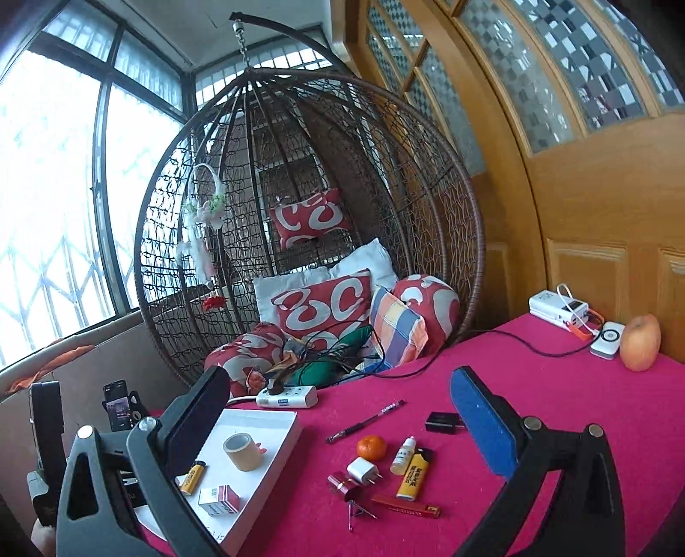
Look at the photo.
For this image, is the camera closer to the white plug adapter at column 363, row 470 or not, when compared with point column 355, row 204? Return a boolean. true
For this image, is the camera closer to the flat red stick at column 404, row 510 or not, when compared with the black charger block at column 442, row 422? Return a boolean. true
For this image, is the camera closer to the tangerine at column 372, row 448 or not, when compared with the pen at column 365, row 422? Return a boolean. true
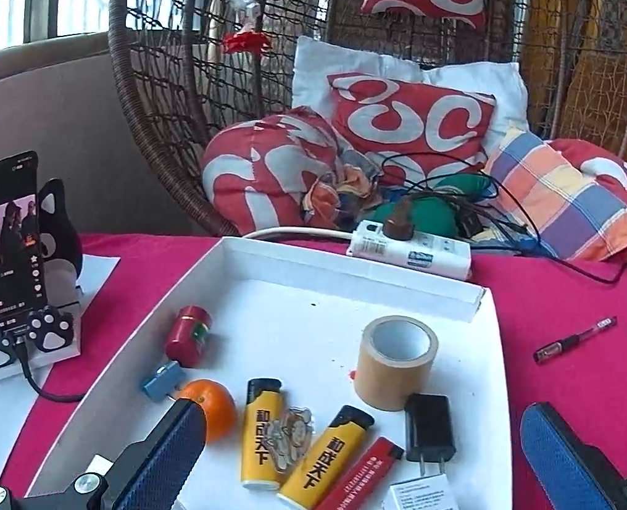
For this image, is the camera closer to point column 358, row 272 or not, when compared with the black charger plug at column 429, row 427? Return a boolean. false
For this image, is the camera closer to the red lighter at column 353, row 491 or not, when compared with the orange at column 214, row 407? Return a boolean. true
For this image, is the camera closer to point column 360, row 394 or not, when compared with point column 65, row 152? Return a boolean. true
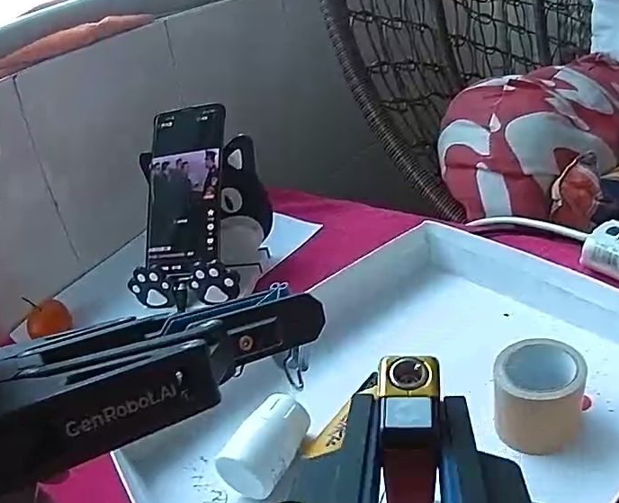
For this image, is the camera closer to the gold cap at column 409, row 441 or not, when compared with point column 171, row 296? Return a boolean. true
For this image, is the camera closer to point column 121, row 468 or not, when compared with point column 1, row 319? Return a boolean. true
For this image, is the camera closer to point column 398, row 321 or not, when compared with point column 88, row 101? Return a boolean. true
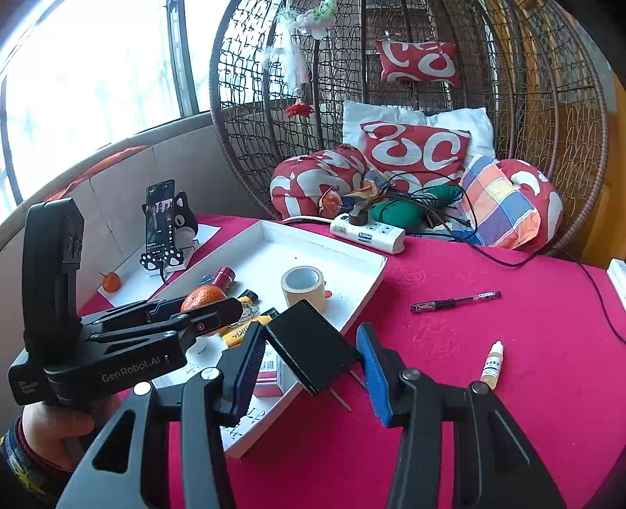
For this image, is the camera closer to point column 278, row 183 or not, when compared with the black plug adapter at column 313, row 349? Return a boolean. false
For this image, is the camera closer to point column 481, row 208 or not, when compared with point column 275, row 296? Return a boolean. false
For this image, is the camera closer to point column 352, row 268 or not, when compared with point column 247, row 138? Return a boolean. true
